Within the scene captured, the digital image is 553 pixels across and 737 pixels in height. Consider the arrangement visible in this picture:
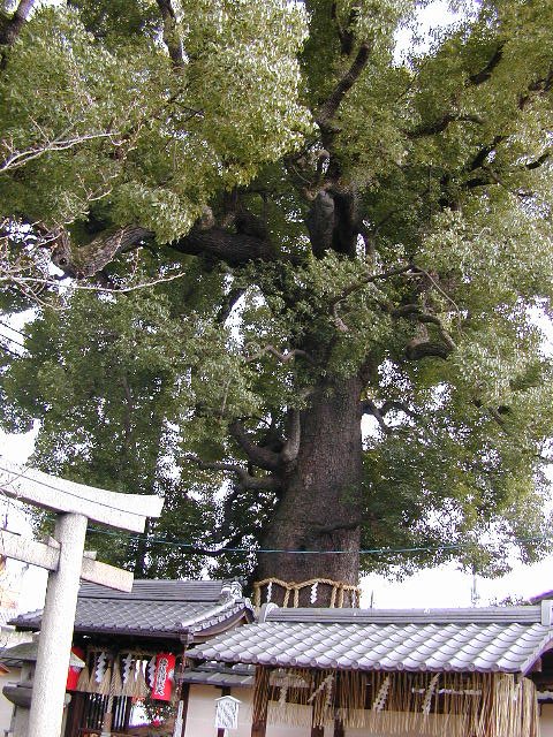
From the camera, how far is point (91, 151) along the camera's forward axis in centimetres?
935

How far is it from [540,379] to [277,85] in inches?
241

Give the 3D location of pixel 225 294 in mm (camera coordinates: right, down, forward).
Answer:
(-1061, -1538, 15648)

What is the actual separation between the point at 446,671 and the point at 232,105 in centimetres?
675

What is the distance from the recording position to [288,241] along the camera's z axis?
16.1 metres

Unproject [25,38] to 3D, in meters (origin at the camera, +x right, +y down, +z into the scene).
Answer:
(-3.11, -4.10, 9.40)

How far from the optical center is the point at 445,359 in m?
12.9

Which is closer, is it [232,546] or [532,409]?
[532,409]

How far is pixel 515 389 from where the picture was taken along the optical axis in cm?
1189

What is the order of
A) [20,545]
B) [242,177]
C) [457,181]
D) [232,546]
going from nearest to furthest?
[20,545]
[242,177]
[457,181]
[232,546]

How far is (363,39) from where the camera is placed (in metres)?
10.8

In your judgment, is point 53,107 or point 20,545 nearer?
point 20,545

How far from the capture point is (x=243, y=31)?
907cm

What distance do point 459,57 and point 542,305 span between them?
4.52m

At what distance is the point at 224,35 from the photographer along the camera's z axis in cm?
903

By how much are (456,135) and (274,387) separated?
518cm

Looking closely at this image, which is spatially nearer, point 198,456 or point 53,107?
point 53,107

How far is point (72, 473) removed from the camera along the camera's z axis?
12648mm

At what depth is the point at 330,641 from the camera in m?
7.04

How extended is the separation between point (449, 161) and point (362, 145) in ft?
6.31

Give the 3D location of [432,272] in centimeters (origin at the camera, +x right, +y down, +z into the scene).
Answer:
(237, -146, 1150)

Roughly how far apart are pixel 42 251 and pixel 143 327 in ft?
12.8

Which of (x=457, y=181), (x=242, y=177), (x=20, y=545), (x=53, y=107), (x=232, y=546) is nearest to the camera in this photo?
(x=20, y=545)
